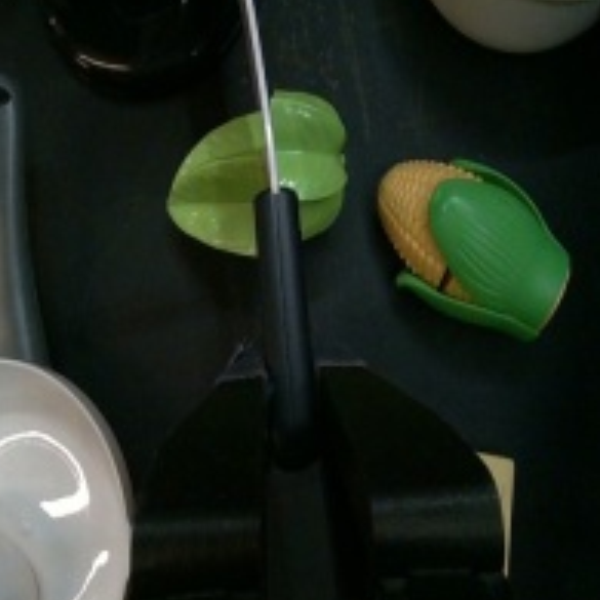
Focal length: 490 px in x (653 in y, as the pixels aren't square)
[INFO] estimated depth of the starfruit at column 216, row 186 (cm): 18.4
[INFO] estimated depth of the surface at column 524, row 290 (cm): 18.8
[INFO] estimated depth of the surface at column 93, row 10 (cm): 20.9
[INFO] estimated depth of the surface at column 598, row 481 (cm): 20.5
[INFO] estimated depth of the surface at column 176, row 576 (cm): 7.1
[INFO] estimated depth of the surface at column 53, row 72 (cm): 22.0
